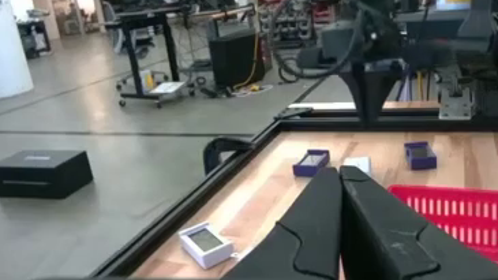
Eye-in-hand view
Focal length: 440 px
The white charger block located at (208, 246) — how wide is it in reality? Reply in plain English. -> Side to side, the width of the white charger block located at (208, 246) is about 1.3 in.
